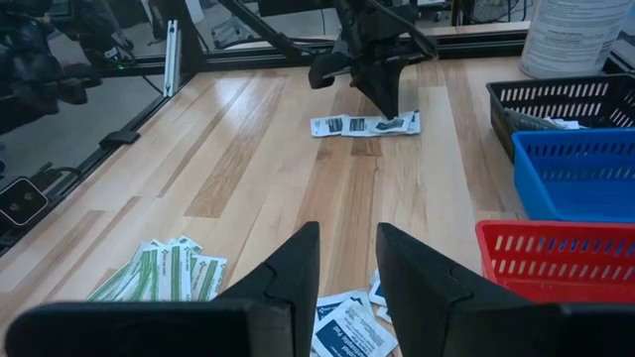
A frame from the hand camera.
Prompt: To center the gripper on the red basket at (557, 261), go left or right?
Response: Easy: right.

Prompt: Does the white packet at (349, 335) lie on the left-hand or right-hand side of the gripper?
Response: right

Prompt: Teleop check — nudging the hand 10 centimetres forward, would it still be short of the white packet at (349, 335)? Write 1 for yes and 0 for no.
Response: 0

